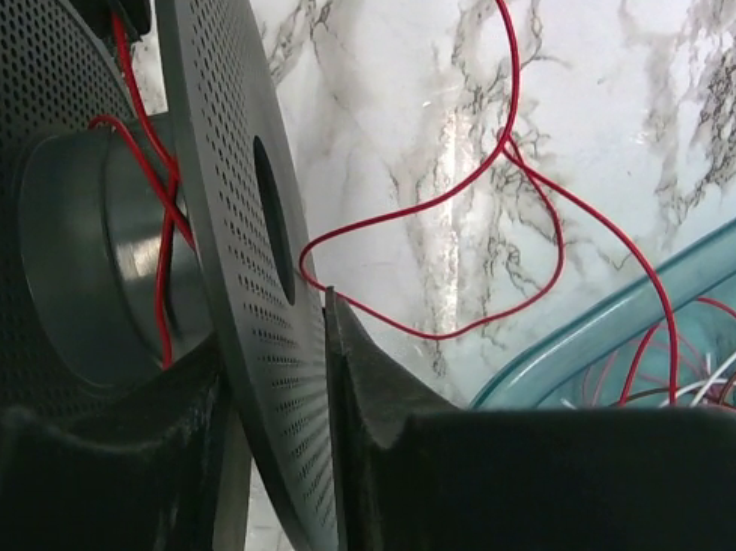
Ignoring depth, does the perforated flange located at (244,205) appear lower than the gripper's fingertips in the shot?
no
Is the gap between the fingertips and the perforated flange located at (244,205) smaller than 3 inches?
yes
